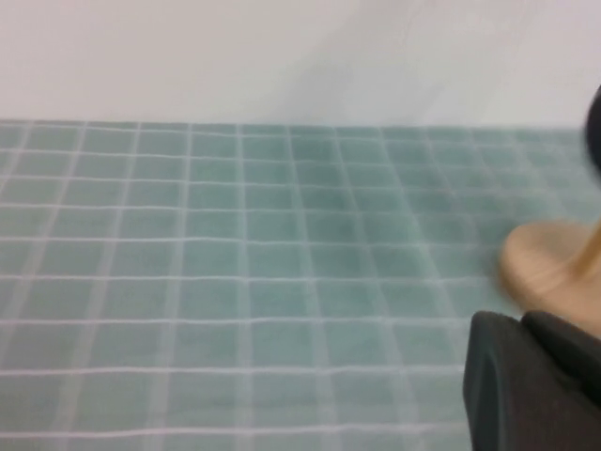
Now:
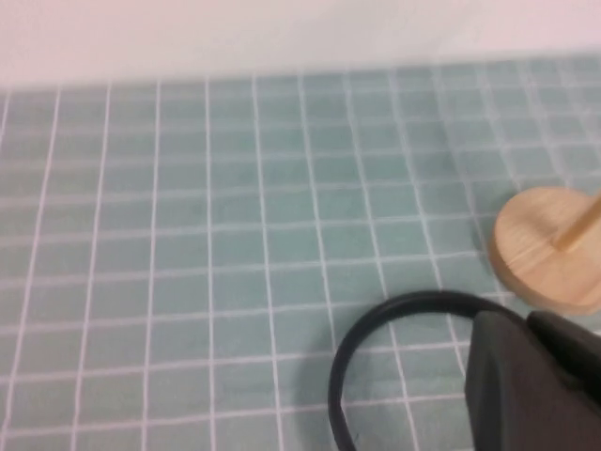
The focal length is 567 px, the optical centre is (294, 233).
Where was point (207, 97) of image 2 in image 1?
[189, 134]
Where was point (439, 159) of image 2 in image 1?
[436, 198]
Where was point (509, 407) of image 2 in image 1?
on the gripper
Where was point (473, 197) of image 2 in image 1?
[476, 231]
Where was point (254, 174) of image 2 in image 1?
[234, 197]
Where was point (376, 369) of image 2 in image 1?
[377, 388]
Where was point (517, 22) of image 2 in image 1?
[505, 82]
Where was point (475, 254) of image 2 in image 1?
[485, 279]
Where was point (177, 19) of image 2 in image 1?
[168, 44]
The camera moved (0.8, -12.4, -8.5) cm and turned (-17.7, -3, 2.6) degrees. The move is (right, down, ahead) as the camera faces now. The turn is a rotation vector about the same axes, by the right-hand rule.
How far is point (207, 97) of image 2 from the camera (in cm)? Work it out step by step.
In image 1: (189, 134)
Lens distortion: small
Without the rotation = (189, 134) rotated by (17.7, 3, -2.6) degrees = (201, -57)
Shift in y = -57 - 97 = -154 px
Pixels from centre = -57 - 233 = -290 px
Depth = (focal length * move down - pixels from centre * move ahead) / shift = (567 * (-12.4) - (-290) * (-8.5)) / (-154) = (-7030.8 - 2465) / (-154) = -9495.8 / (-154) = 61.7 cm
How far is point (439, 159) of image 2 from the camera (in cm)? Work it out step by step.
In image 1: (436, 198)
Lens distortion: small
Without the rotation = (436, 198) rotated by (17.7, 3, -2.6) degrees = (474, 3)
Shift in y = 3 - 159 = -156 px
Pixels from centre = 3 - 233 = -230 px
Depth = (focal length * move down - pixels from centre * move ahead) / shift = (567 * (-12.4) - (-230) * (-8.5)) / (-156) = (-7030.8 - 1955) / (-156) = -8985.8 / (-156) = 57.6 cm
